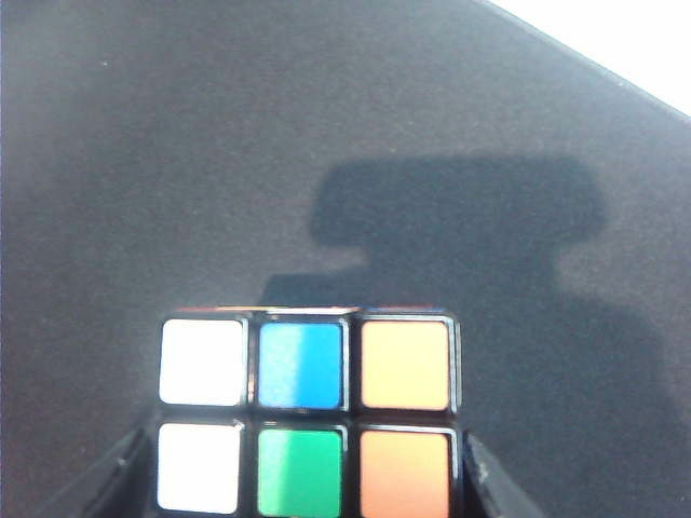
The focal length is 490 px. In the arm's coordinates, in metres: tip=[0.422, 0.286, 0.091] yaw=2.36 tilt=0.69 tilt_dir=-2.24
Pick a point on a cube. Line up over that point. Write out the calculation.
Cube: pixel (308, 416)
Spot straight below the gripper: (305, 448)
Error right in the picture ≈ 0.002 m
Error up in the picture ≈ 0.008 m
Picture right, in the arm's axes = (cos(yaw), sin(yaw)) = (cos(2.36), sin(2.36)) = (-0.710, 0.704)
Picture up, in the arm's axes = (-sin(yaw), cos(yaw)) = (-0.704, -0.710)
Move = error right × picture right + error up × picture up = 0.002 × (-0.710, 0.704) + 0.008 × (-0.704, -0.710) = (-0.007, -0.004) m
New position = tip + move = (0.422, 0.286) + (-0.007, -0.004) = (0.415, 0.282) m
Length of the move = √((-0.007)² + (-0.004)²) = 0.008 m
Lined up already (within 0.02 m)? 0.008 < 0.02, so yes
